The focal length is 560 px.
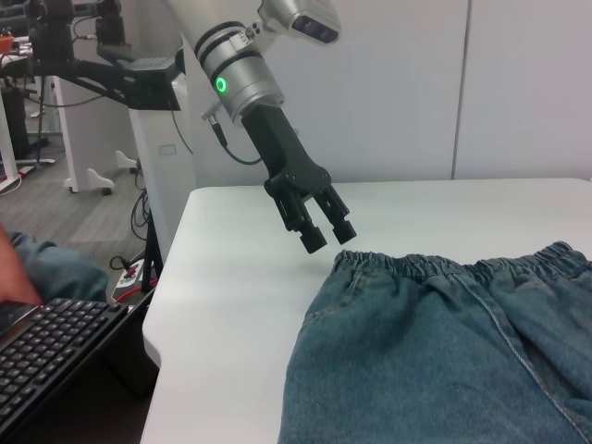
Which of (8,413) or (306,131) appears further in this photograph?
(306,131)

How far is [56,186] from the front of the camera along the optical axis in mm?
3327

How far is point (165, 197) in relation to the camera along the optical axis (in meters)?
1.746

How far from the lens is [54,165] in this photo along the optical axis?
375.7 centimetres

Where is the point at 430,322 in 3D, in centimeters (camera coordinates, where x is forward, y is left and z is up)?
(45.3, -10.4, -8.0)

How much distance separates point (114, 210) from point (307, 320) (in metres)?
2.669

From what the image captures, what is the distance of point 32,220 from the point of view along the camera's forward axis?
2819 millimetres

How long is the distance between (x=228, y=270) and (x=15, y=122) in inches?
138.71

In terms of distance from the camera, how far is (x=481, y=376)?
0.388 metres

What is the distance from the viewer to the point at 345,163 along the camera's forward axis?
822 millimetres

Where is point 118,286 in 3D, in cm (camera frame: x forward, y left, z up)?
(204.9, 66.6, -22.9)

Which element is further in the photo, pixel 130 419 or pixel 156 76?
pixel 156 76

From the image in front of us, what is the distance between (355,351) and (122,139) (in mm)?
3566

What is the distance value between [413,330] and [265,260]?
196 millimetres

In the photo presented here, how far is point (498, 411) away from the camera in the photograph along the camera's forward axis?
356mm

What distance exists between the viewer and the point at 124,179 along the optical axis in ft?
11.242
